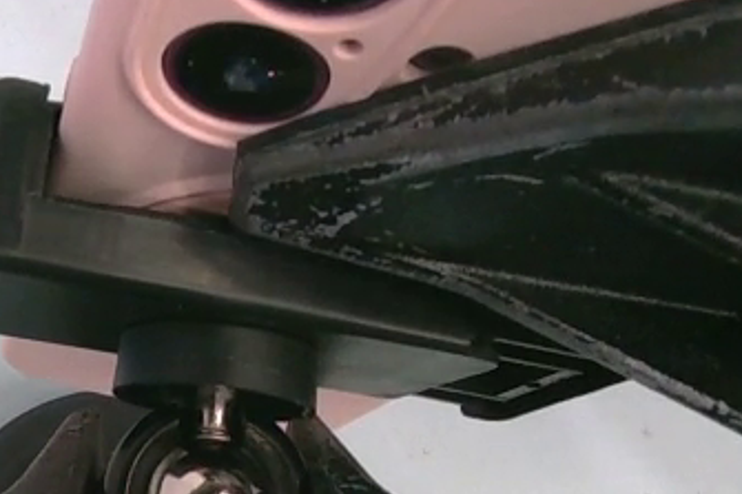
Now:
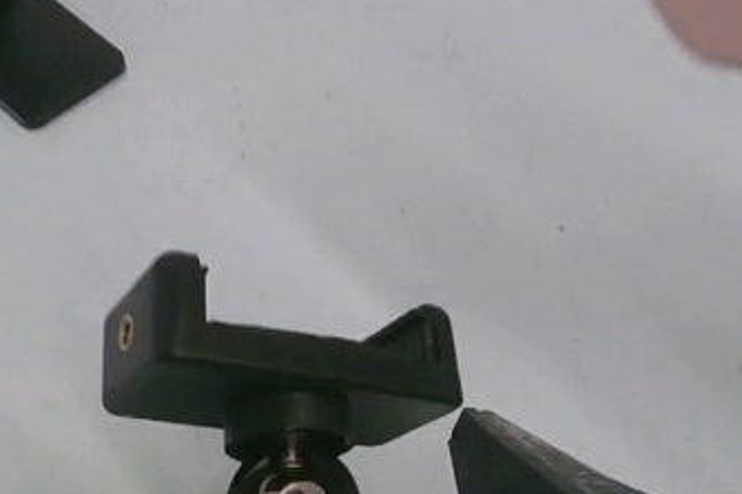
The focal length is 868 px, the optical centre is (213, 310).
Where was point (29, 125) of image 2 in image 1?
out of view
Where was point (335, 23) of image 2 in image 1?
out of view
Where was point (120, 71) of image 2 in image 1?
out of view
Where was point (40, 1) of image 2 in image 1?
out of view
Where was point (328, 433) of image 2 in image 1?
moved
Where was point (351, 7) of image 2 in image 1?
out of view
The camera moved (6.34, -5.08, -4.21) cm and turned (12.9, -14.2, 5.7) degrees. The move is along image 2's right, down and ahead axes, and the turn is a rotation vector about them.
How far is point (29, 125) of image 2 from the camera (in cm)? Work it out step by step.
In image 1: out of view, so can't triangulate
Depth by eye ≈ 46.2 cm
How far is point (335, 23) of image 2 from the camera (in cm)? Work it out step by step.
In image 1: out of view, so can't triangulate
Depth by eye ≈ 49.7 cm
